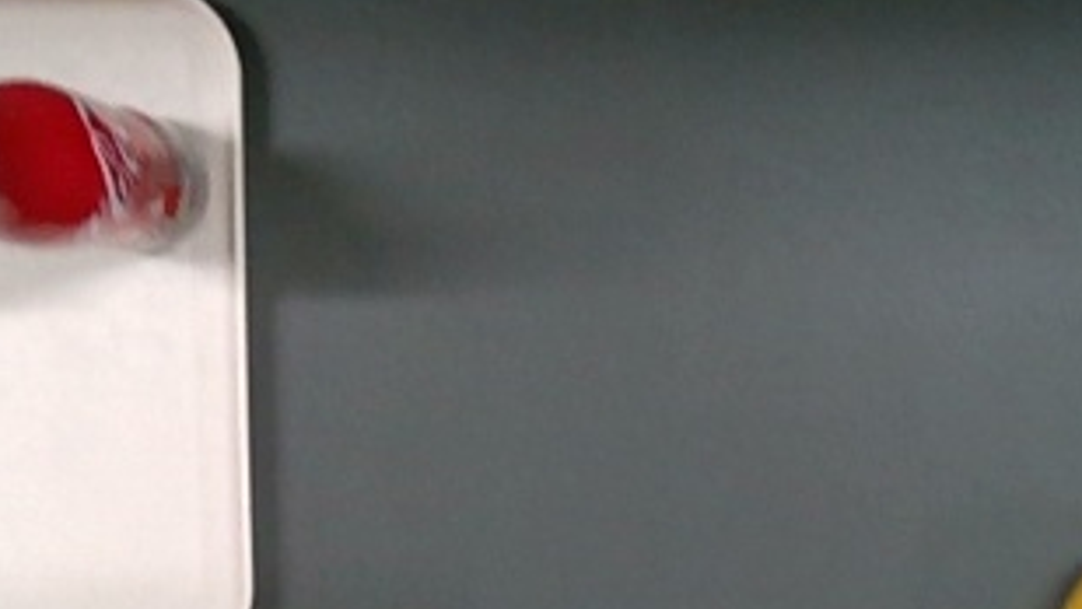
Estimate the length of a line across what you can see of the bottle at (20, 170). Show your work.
Real size ≈ 4.6 cm
Opposite edges: (18, 239), (23, 82)
Apparent size = √((23 − 18)² + (239 − 82)²) = 157 px
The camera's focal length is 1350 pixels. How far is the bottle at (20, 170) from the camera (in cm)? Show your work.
Distance = focal length × real size / apparent size = 1350 × 4.6 / 157 = 39.6 cm
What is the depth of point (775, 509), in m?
0.540
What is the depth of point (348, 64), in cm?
51.8
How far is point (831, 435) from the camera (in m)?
0.535
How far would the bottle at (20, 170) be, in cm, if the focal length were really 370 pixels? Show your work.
Distance = focal length × real size / apparent size = 370 × 4.6 / 157 = 10.8 cm
